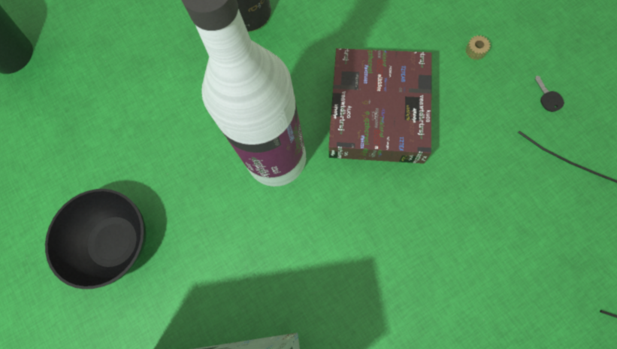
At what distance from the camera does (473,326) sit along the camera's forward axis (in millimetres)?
458

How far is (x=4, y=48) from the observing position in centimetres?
54.1

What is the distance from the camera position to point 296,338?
444mm

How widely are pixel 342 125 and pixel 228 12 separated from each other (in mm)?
265

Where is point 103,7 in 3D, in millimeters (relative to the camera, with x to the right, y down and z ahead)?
(-298, -242, 607)

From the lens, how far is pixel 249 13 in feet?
1.78

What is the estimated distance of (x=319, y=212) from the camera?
19.84 inches

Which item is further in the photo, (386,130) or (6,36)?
(6,36)

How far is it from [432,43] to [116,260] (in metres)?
0.49

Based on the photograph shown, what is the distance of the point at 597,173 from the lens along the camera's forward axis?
494 mm

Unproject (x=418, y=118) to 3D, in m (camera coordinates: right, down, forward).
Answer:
(0.129, -0.066, 0.486)

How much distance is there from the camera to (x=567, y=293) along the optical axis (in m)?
0.46

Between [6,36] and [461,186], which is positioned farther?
[6,36]

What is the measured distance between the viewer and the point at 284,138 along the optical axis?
38.9cm

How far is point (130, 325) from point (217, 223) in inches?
5.93

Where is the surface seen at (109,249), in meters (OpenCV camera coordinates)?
(-0.240, 0.090, 0.503)

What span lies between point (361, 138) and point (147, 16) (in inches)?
14.36

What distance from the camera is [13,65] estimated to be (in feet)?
1.88

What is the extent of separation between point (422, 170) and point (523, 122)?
0.14 meters

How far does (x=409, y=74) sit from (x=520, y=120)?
15.6 centimetres
